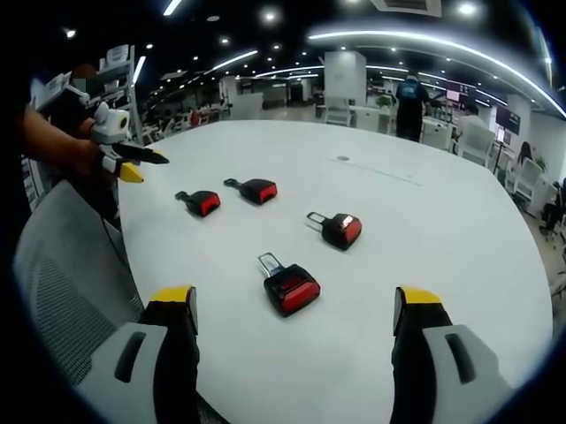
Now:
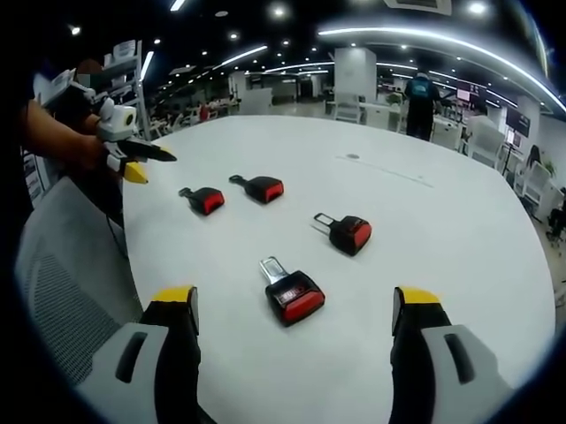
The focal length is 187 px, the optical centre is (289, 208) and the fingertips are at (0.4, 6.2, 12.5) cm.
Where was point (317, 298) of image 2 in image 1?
[312, 288]
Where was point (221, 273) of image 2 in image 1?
[220, 270]
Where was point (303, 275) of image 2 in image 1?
[299, 268]
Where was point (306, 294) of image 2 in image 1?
[302, 285]
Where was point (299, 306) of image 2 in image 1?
[296, 296]
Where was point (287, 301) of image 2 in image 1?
[285, 292]
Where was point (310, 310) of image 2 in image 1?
[307, 300]
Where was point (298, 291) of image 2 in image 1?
[295, 283]
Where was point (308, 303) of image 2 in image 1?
[304, 293]
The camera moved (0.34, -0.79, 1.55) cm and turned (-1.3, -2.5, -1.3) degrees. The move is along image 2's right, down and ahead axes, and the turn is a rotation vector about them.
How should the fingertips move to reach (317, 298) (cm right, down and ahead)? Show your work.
Match in image 1: (312, 288)
Lens distortion: too large to triangulate
Depth by eye ≈ 17.4 cm
Right of the camera ≈ 2.8 cm
Down from the camera ≈ 9.2 cm
Offset = (right, down, depth) - fingertips = (2.8, 9.2, 17.4) - (0.4, 6.2, 12.5) = (2.4, 3.0, 4.9) cm
Between the fingers? no
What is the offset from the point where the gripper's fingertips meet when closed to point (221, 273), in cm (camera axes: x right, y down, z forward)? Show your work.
Match in image 1: (220, 270)
Lens distortion: small
With the camera's turn undone = (220, 270) rotated by (1.3, 2.5, 1.3) degrees = (228, 263)
Parallax in y = 263 - 273 = -10 px
Pixels from centre = 263 - 208 = 55 px
Depth = (focal length * move down - pixels from centre * move ahead) / parallax = (187 * (-0.79) - 55 * 1.55) / (-10) = (-147.73 - 85.25) / (-10) = -232.98 / (-10) = 23.3 cm
Right of the camera ≈ -9.3 cm
Down from the camera ≈ 9.0 cm
Offset = (right, down, depth) - fingertips = (-9.3, 9.0, 23.3) - (0.4, 6.2, 12.5) = (-9.7, 2.8, 10.8) cm
Between the fingers? no
